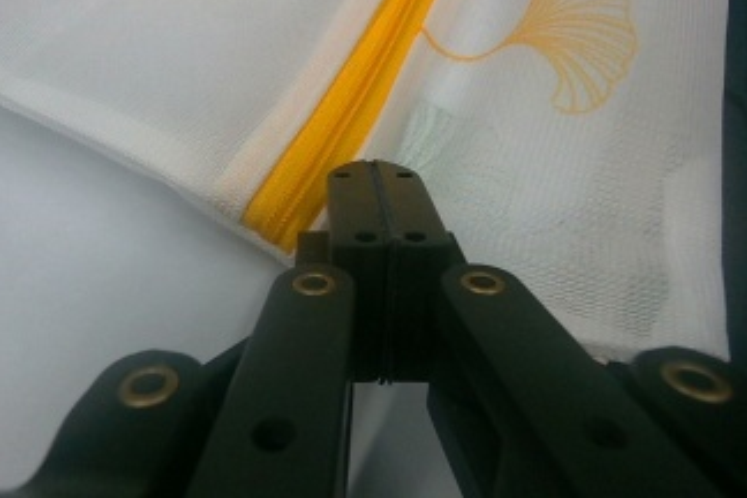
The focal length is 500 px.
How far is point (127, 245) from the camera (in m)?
0.11
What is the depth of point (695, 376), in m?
0.06
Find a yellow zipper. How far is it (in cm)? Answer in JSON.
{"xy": [284, 208], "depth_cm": 10.3}
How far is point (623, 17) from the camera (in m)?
0.14
